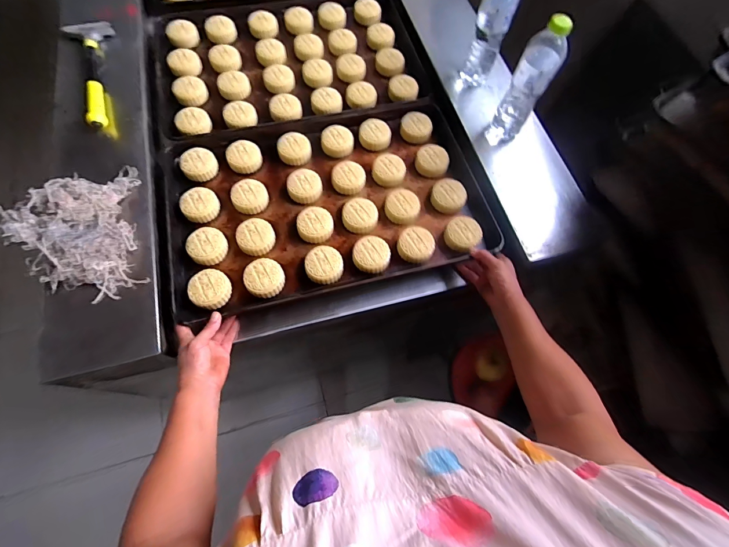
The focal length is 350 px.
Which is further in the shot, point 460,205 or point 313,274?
point 460,205

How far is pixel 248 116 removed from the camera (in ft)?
2.500

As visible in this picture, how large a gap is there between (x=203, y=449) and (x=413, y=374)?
1052mm

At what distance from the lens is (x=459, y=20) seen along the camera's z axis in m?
1.001

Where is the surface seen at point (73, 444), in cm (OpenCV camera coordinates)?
(-118.3, 69.7, 143.7)

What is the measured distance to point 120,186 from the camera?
25.85 inches

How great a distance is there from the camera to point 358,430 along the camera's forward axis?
34.7 cm

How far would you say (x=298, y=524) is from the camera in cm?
23.9

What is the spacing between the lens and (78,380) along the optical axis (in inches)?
22.63

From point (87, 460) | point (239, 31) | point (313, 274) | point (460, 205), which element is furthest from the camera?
point (87, 460)

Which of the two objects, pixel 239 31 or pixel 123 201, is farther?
pixel 239 31

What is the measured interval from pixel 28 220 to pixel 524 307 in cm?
81.7

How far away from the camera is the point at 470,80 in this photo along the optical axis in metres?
0.801

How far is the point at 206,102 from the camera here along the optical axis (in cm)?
78.5

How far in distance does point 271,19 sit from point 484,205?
2.328ft

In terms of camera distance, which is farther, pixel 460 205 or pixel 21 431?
pixel 21 431

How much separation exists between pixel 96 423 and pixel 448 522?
181.6 cm

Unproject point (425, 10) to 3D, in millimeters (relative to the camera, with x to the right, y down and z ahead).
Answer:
(183, -793, 1065)

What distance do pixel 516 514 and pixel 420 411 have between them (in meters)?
0.134

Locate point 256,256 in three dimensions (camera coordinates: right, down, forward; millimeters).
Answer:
(-199, -30, 648)

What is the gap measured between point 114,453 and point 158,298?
1415mm

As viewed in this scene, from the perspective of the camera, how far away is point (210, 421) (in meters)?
0.478

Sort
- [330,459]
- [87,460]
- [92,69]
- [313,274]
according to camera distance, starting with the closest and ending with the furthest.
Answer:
1. [330,459]
2. [313,274]
3. [92,69]
4. [87,460]
